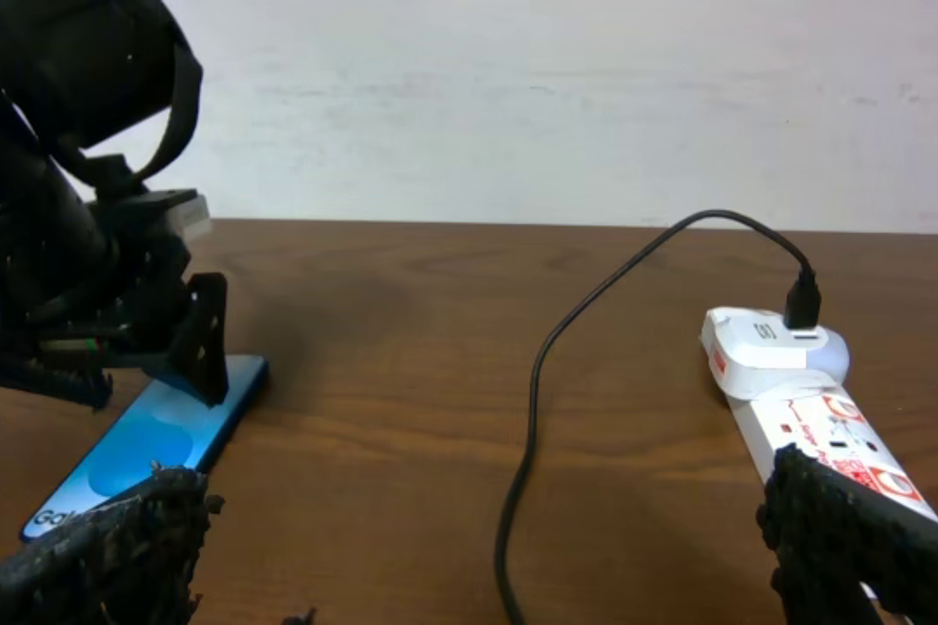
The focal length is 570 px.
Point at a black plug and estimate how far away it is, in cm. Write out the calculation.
Location: (805, 297)
Opposite edges: (799, 328), (808, 272)
Size in the image = sqrt((808 - 799)^2 + (328 - 272)^2) = 57 px
Real size: about 3.3 cm
Distance from the camera = focal length * real size / size in the image = 570 * 3.3 / 57 = 33.0 cm
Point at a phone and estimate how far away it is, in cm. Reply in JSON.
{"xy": [171, 433], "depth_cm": 33.8}
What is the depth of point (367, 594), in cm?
25.8
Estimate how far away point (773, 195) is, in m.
0.577
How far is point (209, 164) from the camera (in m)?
0.633
